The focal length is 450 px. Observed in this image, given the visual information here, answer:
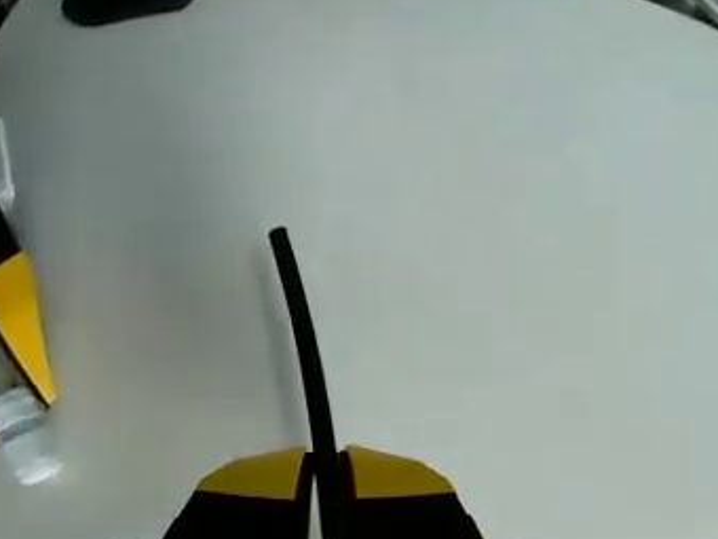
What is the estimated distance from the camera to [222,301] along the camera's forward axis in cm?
15.6

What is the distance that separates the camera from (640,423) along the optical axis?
0.522 ft

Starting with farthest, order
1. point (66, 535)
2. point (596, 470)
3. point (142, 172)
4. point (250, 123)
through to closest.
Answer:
point (250, 123) > point (142, 172) > point (596, 470) > point (66, 535)

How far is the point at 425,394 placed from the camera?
0.503 ft

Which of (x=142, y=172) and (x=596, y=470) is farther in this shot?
(x=142, y=172)

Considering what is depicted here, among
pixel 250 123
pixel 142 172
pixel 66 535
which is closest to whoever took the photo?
pixel 66 535

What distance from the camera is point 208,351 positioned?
147mm

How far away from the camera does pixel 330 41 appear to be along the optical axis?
23.9 cm

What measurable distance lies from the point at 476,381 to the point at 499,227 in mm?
72

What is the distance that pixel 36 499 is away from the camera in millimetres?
109

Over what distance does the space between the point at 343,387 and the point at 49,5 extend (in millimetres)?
335

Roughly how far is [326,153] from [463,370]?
0.111 m

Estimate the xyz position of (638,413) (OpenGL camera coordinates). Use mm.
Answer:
(123, -64, -161)

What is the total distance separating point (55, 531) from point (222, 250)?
0.124 m

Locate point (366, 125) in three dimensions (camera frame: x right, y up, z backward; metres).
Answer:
(0.004, 0.069, -0.210)

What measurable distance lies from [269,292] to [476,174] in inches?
4.45

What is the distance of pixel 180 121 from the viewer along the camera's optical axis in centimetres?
19.3

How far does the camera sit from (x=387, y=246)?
179mm

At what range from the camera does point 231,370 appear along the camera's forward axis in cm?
14.5

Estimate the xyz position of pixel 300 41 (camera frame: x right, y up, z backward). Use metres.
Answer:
(-0.032, 0.133, -0.235)

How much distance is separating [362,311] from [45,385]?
11.4 cm

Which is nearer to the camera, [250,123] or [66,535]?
[66,535]

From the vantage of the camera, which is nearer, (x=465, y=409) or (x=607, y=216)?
(x=465, y=409)
